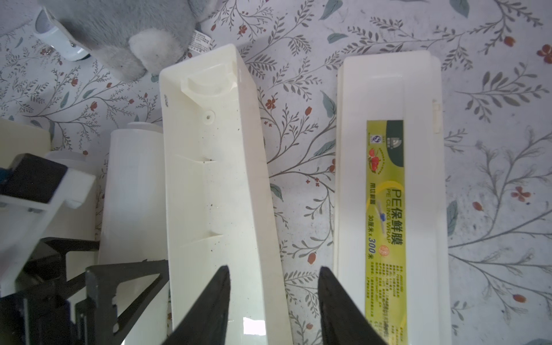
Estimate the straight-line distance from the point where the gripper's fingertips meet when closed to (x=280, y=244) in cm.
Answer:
12.0

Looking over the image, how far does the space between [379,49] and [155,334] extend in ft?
1.25

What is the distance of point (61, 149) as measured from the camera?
0.33 metres

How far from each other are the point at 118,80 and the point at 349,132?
36.7 centimetres

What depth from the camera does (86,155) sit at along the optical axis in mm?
308

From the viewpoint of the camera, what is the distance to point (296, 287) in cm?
20.2

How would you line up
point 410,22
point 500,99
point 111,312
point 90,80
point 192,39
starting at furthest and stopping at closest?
point 90,80, point 192,39, point 410,22, point 500,99, point 111,312

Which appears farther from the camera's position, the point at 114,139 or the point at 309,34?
the point at 309,34

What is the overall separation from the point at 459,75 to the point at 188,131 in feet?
0.96

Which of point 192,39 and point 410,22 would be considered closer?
point 410,22

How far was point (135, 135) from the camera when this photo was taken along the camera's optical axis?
214mm

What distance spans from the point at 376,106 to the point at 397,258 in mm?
122

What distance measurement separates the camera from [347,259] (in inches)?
6.48

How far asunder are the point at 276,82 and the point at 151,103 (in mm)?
193

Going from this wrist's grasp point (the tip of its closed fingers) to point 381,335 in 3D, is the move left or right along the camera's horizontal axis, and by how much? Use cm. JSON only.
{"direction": "right", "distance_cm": 8.4}

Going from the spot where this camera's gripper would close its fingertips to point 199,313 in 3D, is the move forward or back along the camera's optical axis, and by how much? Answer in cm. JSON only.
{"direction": "back", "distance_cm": 2.9}

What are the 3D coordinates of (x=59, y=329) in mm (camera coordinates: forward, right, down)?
(138, -153, 107)

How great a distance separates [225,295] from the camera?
8.8 centimetres

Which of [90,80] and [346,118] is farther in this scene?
[90,80]

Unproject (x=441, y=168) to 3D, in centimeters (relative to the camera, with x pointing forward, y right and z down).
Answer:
(16.4, 14.3, 0.0)

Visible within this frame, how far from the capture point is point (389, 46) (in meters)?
0.21

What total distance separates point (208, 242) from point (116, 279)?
3.58 inches

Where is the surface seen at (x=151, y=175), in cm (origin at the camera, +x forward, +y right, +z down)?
(21.7, -13.8, 0.7)

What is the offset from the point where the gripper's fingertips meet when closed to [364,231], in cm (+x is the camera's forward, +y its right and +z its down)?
(6.9, 7.7, -0.2)

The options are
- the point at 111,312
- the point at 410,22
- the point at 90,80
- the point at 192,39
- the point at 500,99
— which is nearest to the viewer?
the point at 111,312

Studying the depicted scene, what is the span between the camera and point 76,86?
13.37 inches

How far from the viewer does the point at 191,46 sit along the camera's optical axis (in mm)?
278
